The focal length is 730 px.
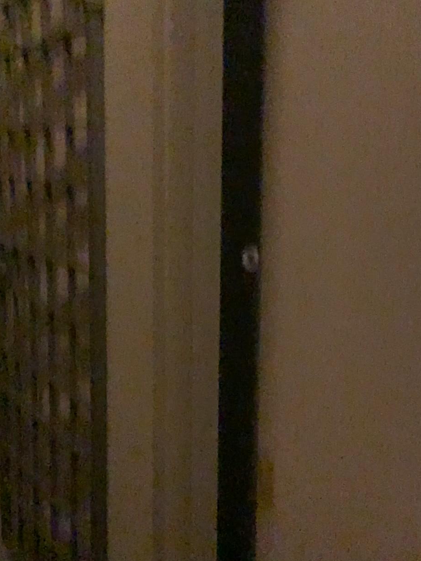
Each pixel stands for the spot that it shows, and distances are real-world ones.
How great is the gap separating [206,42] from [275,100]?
0.30m

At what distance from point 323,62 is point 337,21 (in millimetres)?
113

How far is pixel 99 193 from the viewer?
175cm

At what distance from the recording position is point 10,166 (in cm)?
251

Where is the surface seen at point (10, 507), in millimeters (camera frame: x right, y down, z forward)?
(-784, 887, 2834)

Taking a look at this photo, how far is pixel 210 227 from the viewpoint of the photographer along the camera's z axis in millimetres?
1493

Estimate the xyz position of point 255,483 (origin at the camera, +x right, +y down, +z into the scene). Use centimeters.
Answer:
(10, 45, 165)

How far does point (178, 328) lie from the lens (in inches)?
62.1

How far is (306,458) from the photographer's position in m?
1.98

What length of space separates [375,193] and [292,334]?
49 centimetres

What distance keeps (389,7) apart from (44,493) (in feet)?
5.88

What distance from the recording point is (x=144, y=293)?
163 cm

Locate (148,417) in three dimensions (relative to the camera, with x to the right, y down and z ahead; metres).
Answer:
(-0.14, 0.32, 1.69)

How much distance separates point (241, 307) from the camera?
1.53 m

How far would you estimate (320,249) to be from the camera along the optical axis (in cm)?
189

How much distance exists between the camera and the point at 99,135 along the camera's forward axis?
1723 millimetres
